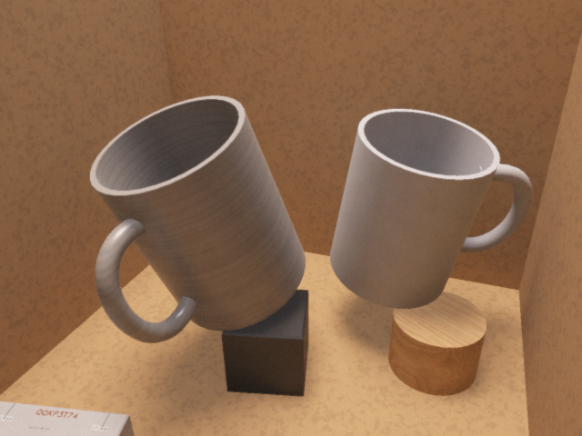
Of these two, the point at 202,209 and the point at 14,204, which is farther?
the point at 14,204

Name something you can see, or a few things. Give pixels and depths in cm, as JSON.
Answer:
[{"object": "cylinder", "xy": [437, 345], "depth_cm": 26.9}, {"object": "block", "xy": [270, 351], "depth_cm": 27.0}, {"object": "mug", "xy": [416, 210], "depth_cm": 25.2}]

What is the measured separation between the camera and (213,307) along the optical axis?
0.843 feet

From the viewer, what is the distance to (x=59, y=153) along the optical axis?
30.5cm

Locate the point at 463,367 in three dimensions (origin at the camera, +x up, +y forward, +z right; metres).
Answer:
(-0.085, 0.276, 0.097)

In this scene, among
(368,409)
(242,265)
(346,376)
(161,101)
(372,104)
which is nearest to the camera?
(242,265)

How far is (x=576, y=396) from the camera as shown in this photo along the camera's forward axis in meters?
0.19

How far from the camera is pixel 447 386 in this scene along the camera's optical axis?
0.28 meters

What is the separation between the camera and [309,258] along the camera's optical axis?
42.0cm

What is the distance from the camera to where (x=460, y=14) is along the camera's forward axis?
30.7cm

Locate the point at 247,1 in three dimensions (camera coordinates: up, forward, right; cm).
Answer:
(15.6, 35.0, -3.1)

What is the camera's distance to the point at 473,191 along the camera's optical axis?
24.9 cm

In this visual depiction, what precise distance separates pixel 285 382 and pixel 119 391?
10.0 cm

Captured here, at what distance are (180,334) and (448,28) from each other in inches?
10.60

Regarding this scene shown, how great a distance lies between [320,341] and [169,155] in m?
0.16

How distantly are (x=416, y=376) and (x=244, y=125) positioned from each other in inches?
6.88

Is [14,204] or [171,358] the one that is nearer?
[14,204]

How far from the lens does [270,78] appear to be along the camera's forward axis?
37.0 cm
